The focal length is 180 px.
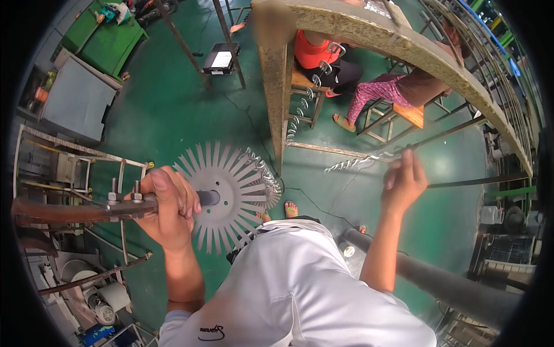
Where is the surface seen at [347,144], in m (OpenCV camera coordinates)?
(0.702, -0.285, 1.739)

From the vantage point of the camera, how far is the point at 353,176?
154.3cm

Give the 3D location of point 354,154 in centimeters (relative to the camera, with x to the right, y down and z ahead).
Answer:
(56.3, -12.9, 125.3)

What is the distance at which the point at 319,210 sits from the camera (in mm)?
1492

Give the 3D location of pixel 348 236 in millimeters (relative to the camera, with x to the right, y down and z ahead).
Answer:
(598, 568, 1397)

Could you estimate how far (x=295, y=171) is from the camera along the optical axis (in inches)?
61.05

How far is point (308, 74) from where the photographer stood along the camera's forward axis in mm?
977

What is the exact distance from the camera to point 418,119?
0.985 meters

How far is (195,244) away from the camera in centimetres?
29.3

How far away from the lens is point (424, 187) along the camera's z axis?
0.254 meters

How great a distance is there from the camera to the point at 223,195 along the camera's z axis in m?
0.314

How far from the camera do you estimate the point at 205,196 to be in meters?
0.314

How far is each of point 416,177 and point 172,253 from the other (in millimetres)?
401

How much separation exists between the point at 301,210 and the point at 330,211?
26.2 centimetres
